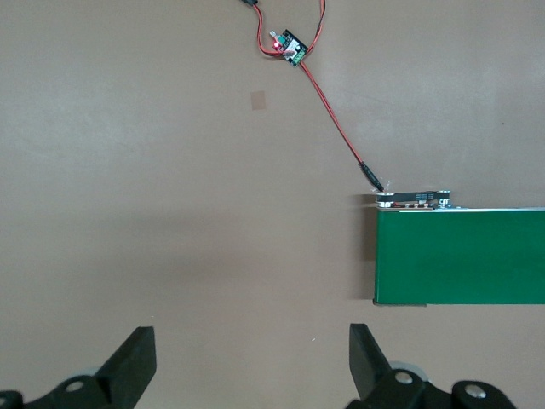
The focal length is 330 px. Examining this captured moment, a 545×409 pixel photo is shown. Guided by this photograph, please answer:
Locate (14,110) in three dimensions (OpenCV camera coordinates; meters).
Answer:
(-0.451, -0.170, 0.567)

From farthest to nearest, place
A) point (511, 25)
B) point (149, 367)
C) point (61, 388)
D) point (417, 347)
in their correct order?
1. point (417, 347)
2. point (511, 25)
3. point (149, 367)
4. point (61, 388)

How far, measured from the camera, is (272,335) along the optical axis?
2.003 ft

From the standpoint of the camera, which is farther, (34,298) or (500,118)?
(34,298)

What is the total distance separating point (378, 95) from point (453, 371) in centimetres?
51.7

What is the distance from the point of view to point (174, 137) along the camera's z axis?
1.849 ft

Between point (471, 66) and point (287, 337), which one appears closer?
point (471, 66)

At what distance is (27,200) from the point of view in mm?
591

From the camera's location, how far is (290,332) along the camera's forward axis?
1.995 feet

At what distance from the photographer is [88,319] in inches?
24.45

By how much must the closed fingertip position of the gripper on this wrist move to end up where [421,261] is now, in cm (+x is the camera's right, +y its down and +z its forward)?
(23.5, 1.9, 34.2)

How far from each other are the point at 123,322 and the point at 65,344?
4.98 inches

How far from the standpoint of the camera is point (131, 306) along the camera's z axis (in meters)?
0.614

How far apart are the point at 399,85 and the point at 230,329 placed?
51.8 centimetres

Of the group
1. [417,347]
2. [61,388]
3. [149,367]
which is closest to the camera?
[61,388]

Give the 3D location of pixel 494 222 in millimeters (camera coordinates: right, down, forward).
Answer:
(329, 22, 491)

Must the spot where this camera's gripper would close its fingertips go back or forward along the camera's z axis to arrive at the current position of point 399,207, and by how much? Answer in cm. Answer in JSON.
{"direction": "forward", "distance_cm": 33.9}

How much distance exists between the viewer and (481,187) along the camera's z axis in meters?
0.553

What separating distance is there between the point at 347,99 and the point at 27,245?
0.631 m

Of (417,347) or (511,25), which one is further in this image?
(417,347)

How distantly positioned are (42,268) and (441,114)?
76.0 centimetres

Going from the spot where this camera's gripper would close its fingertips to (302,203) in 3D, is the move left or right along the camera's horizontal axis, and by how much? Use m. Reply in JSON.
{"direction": "right", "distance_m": 0.058}

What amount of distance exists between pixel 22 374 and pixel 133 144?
20.04 inches

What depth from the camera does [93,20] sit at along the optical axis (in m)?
0.539

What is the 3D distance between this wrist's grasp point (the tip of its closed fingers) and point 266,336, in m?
0.480

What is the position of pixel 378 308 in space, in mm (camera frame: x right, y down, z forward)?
(186, 180, 593)

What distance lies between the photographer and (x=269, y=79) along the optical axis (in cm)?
54.2
